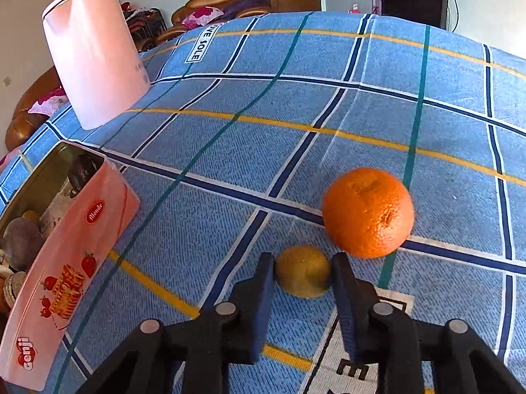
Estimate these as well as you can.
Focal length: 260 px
(1) Answer false or true: the orange at <368, 205> is to the left of the pink kettle.
Solution: False.
(2) Does the orange at <368, 205> fail to be farther from the lens than the pink kettle?
Solution: Yes.
(3) Which fits the blank to make this true, farther from or closer to: 'the pink kettle is ___ the camera than the orange at <368, 205>'?
Solution: Farther from.
(4) Which object has less sideways clearance from the picture's right border, the orange at <368, 205> or the pink kettle?
Solution: The orange.
